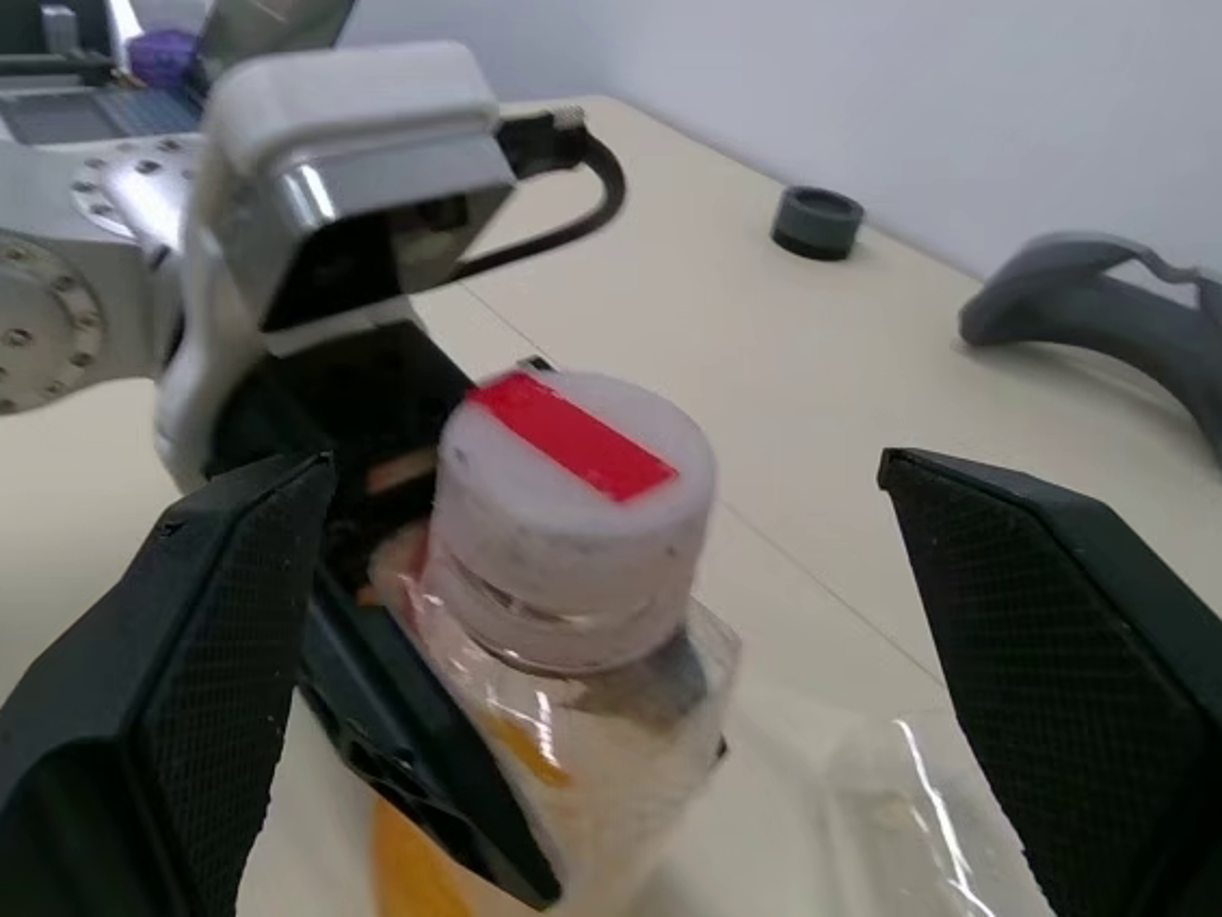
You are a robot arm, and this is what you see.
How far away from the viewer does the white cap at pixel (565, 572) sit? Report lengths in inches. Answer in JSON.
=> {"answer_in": 4.1}
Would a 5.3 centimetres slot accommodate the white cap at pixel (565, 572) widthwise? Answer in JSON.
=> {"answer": true}
